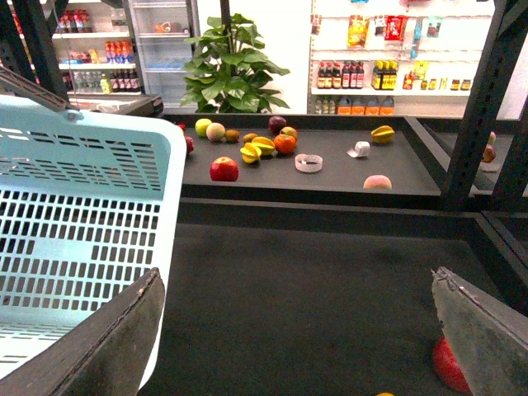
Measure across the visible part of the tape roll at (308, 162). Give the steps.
True size ≈ 9.6 cm
Edge pixels: (295, 162), (322, 165)
Apparent size = √((322 - 295)² + (165 - 162)²) = 27 px
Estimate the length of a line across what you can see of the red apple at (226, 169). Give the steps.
True size ≈ 9.3 cm
Edge pixels: (209, 169), (238, 169)
Apparent size = 238 - 209 = 29 px
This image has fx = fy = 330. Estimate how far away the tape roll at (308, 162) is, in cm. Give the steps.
Depth = focal length · true size / apparent size = 330 · 9.6 / 27 = 117.3 cm
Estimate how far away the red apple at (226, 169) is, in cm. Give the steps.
Depth = focal length · true size / apparent size = 330 · 9.3 / 29 = 105.8 cm
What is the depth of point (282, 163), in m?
1.21
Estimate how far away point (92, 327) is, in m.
0.07
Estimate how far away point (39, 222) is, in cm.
48.5
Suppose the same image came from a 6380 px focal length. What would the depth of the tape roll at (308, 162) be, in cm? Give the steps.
Depth = focal length · true size / apparent size = 6380 · 9.6 / 27 = 2268.4 cm
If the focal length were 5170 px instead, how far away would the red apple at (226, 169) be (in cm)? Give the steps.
Depth = focal length · true size / apparent size = 5170 · 9.3 / 29 = 1658.0 cm
